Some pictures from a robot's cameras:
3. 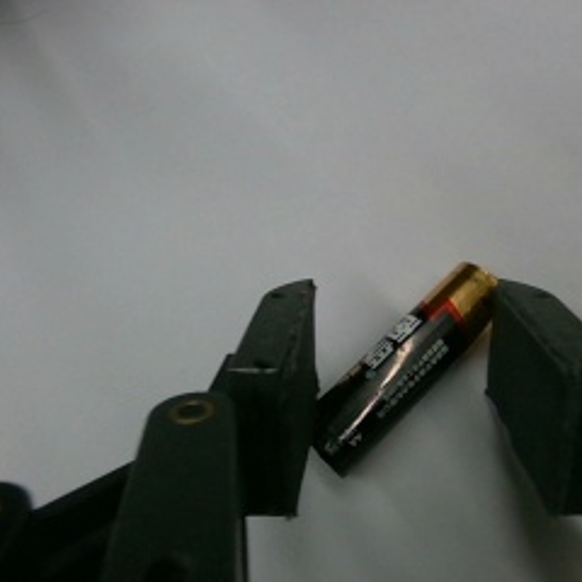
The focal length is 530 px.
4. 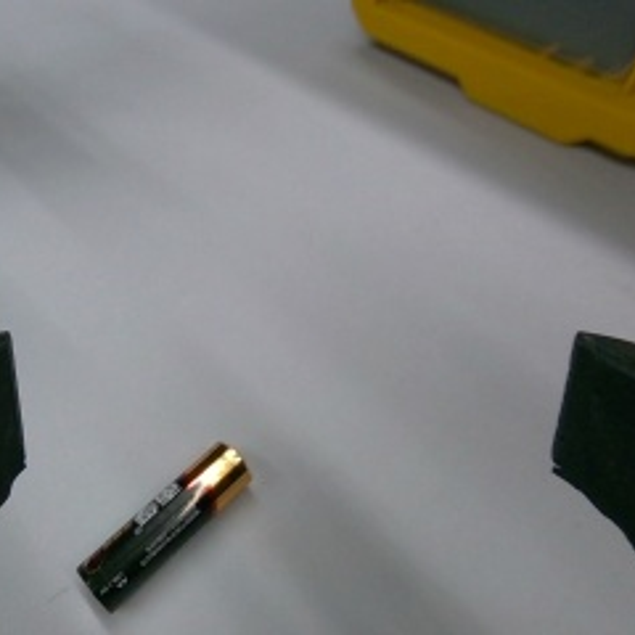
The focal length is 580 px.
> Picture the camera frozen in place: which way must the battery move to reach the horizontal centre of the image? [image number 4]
Right
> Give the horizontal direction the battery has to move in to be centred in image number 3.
Left
